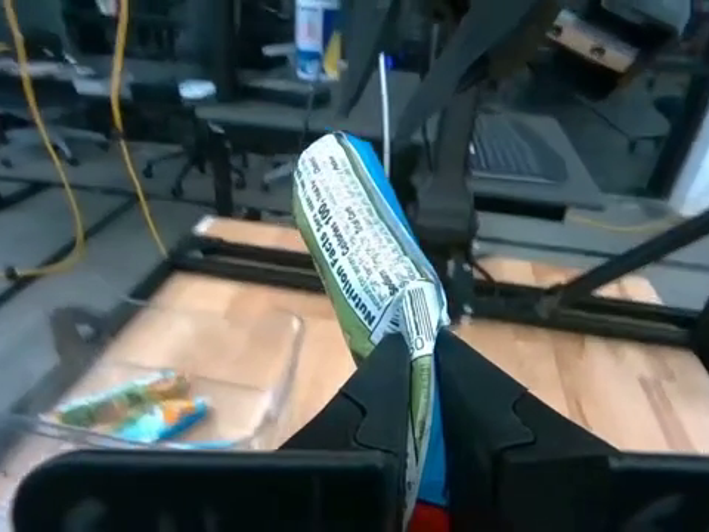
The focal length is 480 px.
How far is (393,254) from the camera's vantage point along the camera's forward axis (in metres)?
0.118

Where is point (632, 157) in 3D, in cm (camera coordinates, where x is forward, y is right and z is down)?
(336.6, 196.3, -76.6)

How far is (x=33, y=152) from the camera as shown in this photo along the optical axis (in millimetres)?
3500

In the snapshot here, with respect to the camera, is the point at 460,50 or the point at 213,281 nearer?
the point at 460,50

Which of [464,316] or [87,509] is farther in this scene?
[464,316]

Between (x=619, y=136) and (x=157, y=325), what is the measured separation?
142.04 inches

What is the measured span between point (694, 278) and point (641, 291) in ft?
6.825

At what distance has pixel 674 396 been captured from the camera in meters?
0.548

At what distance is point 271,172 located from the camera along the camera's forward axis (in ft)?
11.229

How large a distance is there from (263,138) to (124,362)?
1.763ft

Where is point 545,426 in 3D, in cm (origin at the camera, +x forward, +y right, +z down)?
(6.2, 2.5, 2.1)

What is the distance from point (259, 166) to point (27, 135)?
1.743 m

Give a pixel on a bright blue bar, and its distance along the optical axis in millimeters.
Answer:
(364,266), 119 millimeters

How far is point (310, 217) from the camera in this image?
0.453 feet

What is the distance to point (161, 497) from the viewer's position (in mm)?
36

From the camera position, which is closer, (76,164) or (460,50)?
(460,50)

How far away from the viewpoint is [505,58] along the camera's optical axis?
19.6cm

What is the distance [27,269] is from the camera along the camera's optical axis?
7.289ft
